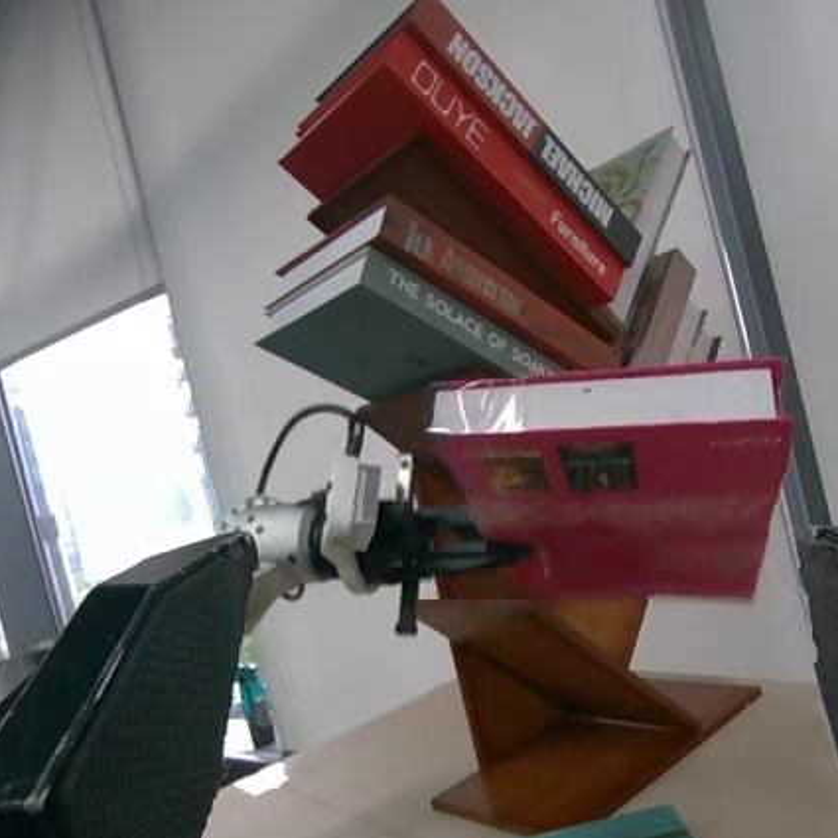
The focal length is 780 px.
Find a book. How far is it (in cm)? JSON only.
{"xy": [637, 478], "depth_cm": 36.9}
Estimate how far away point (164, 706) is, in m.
0.073
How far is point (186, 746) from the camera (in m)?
0.078
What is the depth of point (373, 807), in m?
0.709
